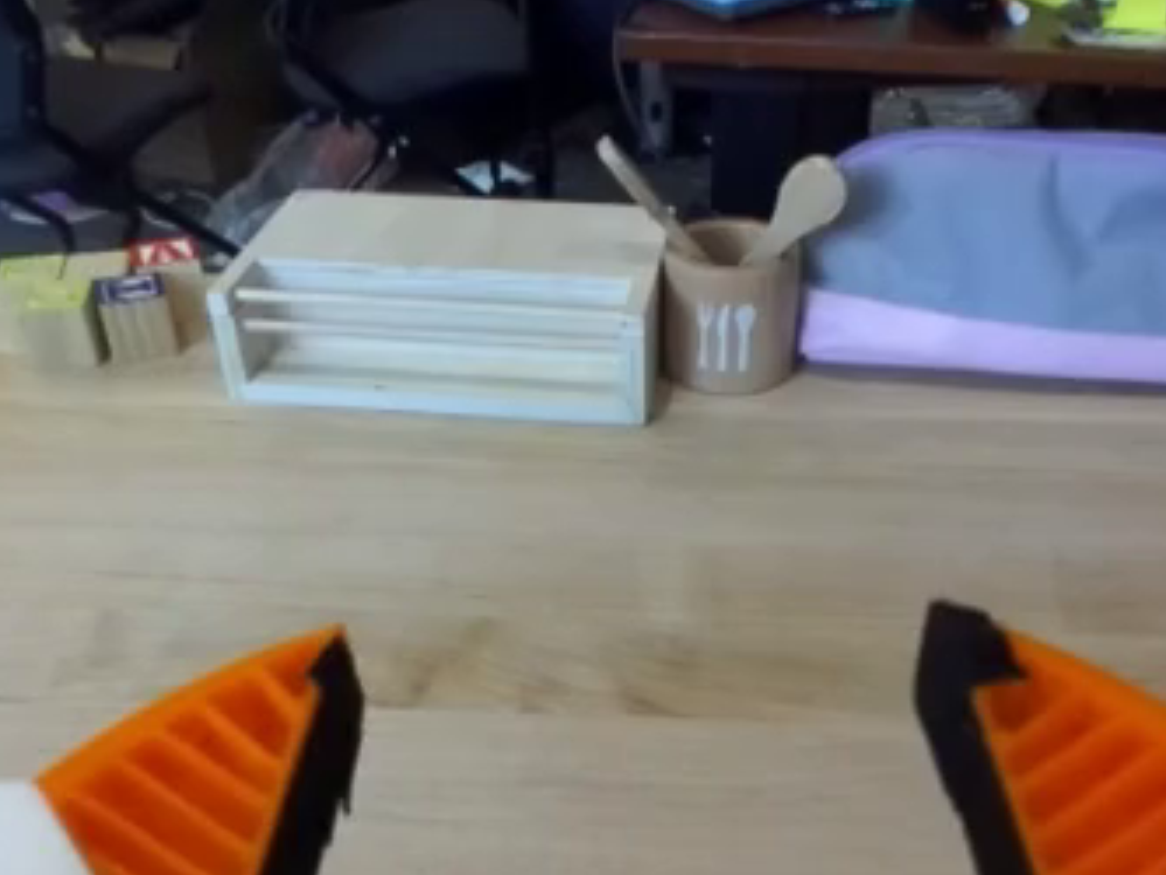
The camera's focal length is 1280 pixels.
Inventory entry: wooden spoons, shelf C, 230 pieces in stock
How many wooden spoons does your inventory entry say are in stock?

230 pieces

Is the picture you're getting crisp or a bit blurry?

A bit blurry.

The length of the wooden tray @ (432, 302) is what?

about 19.0 cm

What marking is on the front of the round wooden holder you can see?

It has white shapes of a fork, a knife and a spoon.

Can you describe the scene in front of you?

I'm facing a light wooden tabletop with my two orange and black gripper fingers open at the bottom of the view. Along the far side are some wooden blocks, a pale wooden rack with thin rods, a wooden cup of utensils and a grey and purple fabric item. Behind the table are dark office chairs and a brown desk with things on it.

